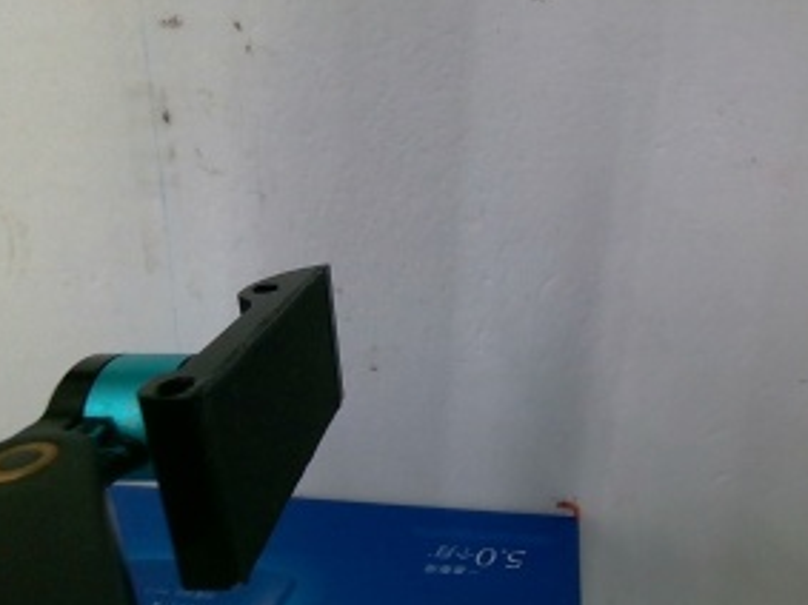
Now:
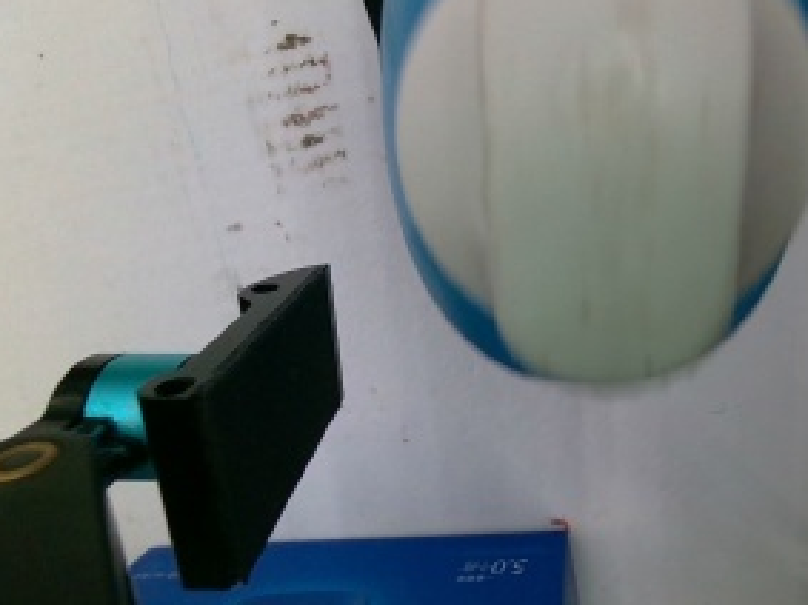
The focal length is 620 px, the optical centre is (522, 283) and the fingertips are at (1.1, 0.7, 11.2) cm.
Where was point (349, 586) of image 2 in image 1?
[275, 564]
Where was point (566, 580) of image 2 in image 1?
[573, 583]
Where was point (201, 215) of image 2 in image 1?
out of view
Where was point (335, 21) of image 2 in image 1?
out of view
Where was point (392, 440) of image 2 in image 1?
[358, 370]
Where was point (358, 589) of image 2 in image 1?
[286, 569]
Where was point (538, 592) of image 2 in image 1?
[534, 593]
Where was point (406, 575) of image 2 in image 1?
[357, 555]
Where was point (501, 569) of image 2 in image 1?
[489, 560]
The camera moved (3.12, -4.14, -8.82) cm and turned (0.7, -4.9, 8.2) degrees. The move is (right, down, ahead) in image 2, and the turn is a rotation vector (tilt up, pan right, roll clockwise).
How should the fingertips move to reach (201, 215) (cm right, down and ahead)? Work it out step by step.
In image 1: out of view, so can't triangulate
Depth ≈ 30.6 cm
Right of the camera ≈ -16.0 cm
Down from the camera ≈ -3.4 cm
From the fingertips = (right, down, depth) - fingertips = (-16.0, -3.4, 30.6) - (1.1, 0.7, 11.2) = (-17.1, -4.1, 19.4) cm
Between the fingers? no
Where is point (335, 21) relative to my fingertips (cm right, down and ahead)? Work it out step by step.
In image 1: out of view, so can't triangulate
Depth ≈ 28.0 cm
Right of the camera ≈ -8.5 cm
Down from the camera ≈ -12.0 cm
From the fingertips = (right, down, depth) - fingertips = (-8.5, -12.0, 28.0) - (1.1, 0.7, 11.2) = (-9.6, -12.7, 16.8) cm
Between the fingers? no
